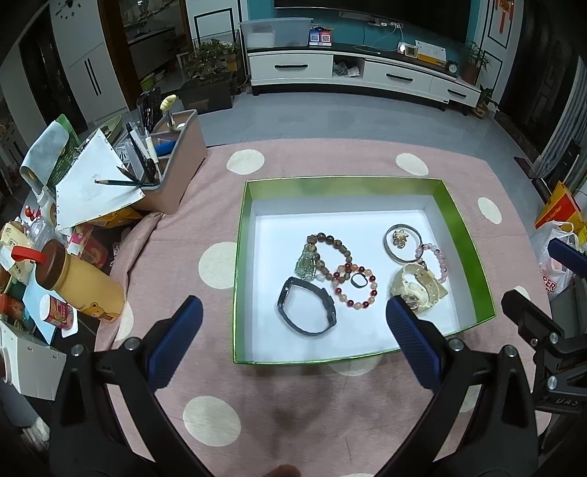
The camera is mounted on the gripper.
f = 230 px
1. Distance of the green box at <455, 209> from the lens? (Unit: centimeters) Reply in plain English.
The depth of the green box at <455, 209> is 25 cm.
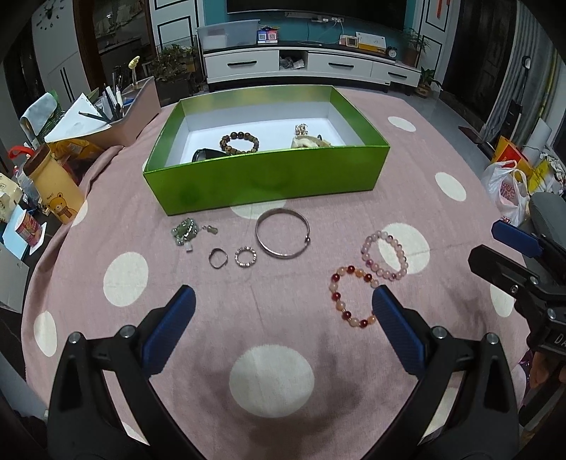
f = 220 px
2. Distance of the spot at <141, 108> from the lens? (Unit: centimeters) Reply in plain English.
The depth of the spot at <141, 108> is 36 cm.
